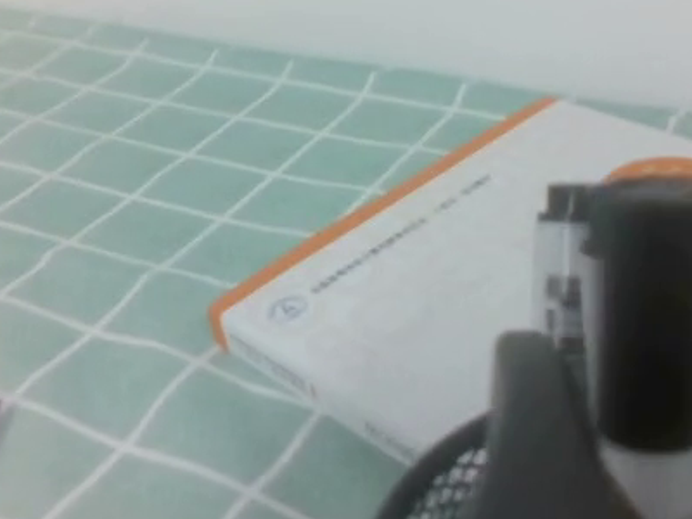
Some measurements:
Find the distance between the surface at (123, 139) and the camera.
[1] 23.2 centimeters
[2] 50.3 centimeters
[2] 50.3 centimeters

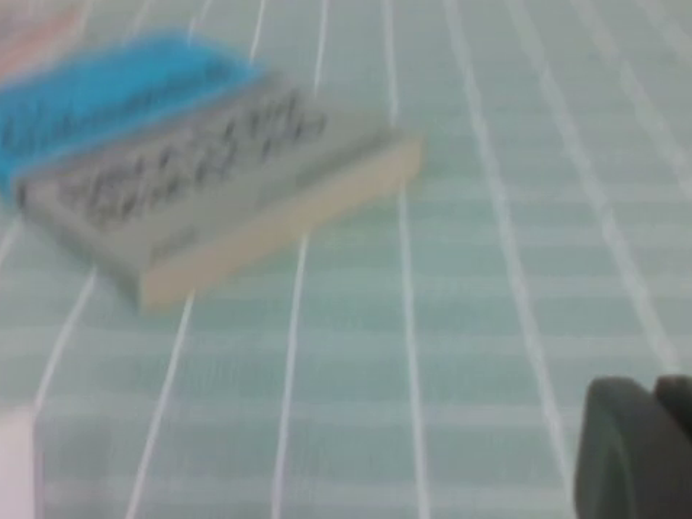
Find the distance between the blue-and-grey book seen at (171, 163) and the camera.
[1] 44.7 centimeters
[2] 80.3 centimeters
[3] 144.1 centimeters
[1] 44.7 centimeters

